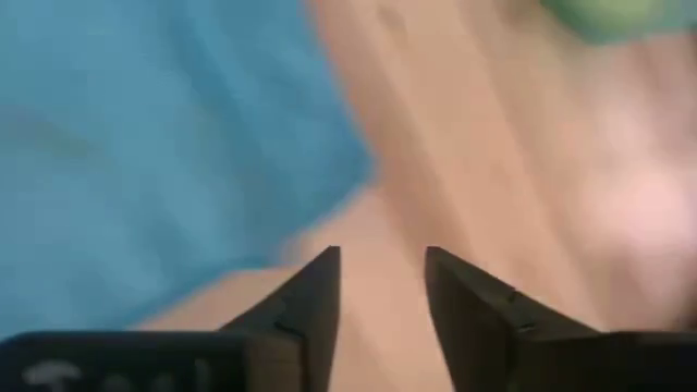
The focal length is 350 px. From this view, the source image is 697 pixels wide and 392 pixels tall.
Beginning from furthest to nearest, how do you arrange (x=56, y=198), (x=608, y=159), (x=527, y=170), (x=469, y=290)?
(x=608, y=159) → (x=527, y=170) → (x=56, y=198) → (x=469, y=290)

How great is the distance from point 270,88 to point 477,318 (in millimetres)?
142

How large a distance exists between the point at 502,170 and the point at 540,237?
0.056 meters

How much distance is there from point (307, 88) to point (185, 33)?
59mm

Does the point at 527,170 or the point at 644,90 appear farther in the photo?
the point at 644,90

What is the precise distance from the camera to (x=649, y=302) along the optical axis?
0.282 meters

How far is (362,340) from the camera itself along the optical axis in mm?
187

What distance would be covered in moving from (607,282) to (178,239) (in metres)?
0.293

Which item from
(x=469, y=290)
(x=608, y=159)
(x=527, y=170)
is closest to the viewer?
(x=469, y=290)

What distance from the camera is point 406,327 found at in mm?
198

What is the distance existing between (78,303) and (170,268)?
0.035 m

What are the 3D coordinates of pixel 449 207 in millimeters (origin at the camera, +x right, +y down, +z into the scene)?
(59, 6, 210)

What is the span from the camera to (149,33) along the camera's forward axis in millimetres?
152

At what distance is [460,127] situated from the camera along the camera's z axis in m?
0.214

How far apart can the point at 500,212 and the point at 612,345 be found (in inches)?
7.74

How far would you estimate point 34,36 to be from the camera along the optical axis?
0.452 ft

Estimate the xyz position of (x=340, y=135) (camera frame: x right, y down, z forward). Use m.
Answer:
(-0.005, -0.032, 0.185)

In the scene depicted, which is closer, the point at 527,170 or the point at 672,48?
the point at 527,170

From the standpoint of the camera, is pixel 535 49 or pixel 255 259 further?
pixel 535 49

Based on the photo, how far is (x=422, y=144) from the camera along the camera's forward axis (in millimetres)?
204

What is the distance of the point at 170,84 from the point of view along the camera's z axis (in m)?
0.155

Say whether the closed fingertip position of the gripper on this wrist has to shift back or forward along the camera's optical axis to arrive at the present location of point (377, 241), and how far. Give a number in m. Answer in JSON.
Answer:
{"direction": "forward", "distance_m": 0.083}

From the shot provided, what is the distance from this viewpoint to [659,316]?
28.6 centimetres

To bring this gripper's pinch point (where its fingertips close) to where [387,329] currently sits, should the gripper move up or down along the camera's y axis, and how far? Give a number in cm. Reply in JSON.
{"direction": "down", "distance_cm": 5.3}

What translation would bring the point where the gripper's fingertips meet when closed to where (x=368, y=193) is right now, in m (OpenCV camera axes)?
(0.000, -0.021, 0.081)

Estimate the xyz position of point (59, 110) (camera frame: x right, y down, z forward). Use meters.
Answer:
(-0.116, -0.035, 0.140)

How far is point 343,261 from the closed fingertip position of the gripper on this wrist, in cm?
7.8
